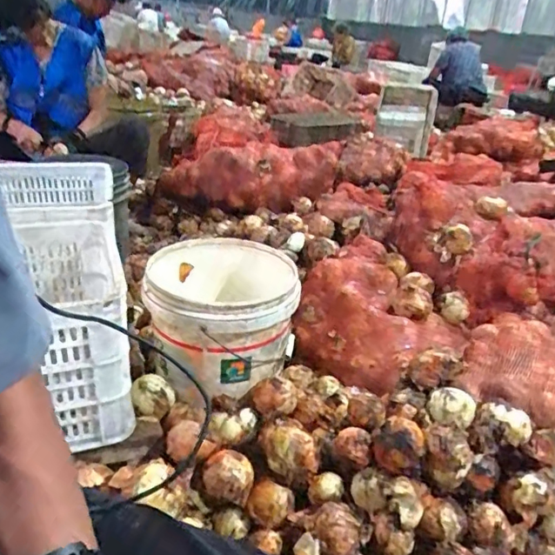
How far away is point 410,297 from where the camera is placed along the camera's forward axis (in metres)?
1.23

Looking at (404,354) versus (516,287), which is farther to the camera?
(516,287)

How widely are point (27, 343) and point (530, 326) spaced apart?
1067 millimetres

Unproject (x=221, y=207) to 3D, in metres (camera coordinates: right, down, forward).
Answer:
(-0.212, -0.265, 1.957)

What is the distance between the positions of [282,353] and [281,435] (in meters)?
0.19

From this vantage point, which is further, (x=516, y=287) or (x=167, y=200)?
(x=167, y=200)

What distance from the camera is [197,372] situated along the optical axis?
0.99 metres

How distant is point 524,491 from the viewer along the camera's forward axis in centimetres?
85.4

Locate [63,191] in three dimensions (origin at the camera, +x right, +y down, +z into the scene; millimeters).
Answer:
(-545, -218, 1317)

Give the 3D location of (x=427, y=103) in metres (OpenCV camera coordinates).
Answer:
(0.790, -0.918, 2.728)

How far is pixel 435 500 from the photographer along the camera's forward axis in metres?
0.83

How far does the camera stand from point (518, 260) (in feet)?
4.26

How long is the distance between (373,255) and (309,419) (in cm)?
54.3

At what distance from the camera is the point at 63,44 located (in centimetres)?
185.3

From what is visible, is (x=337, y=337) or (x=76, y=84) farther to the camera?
(x=76, y=84)

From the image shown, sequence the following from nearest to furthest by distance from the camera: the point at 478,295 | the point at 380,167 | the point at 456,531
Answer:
the point at 456,531 < the point at 478,295 < the point at 380,167

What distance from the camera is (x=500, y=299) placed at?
1.29m

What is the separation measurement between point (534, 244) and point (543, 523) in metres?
0.79

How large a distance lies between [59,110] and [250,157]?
72.6 centimetres

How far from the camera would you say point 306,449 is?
2.932 feet

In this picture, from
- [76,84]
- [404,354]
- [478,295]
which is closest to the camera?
[404,354]

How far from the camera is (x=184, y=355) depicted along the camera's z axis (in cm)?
98.2

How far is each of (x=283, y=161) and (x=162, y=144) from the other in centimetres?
99.5
